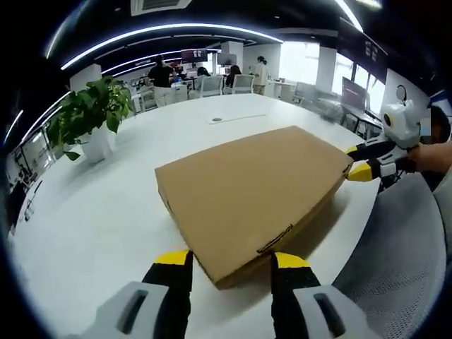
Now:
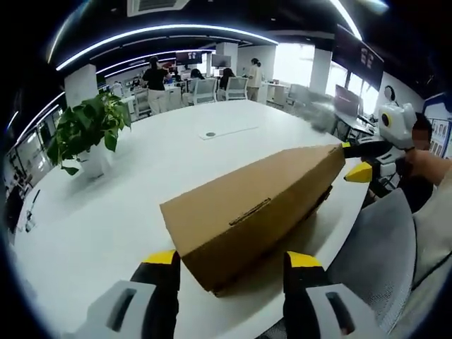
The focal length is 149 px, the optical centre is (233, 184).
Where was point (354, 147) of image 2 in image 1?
moved
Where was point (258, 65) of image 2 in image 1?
[264, 63]
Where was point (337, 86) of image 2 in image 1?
[343, 78]
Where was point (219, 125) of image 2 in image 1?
[225, 112]
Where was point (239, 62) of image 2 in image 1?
[245, 61]
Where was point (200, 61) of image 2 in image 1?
[205, 60]
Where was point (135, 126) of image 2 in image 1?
[139, 117]
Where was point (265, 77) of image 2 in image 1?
[271, 75]
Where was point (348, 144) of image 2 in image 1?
moved
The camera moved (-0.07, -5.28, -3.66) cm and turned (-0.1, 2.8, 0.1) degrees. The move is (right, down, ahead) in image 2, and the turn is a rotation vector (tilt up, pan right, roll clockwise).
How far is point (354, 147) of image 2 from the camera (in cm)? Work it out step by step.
In image 1: it moved, so can't triangulate
Depth by eye ≈ 20.8 cm
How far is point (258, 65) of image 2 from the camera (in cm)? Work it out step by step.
In image 1: (264, 63)
Lens distortion: too large to triangulate
Depth by eye ≈ 258.3 cm
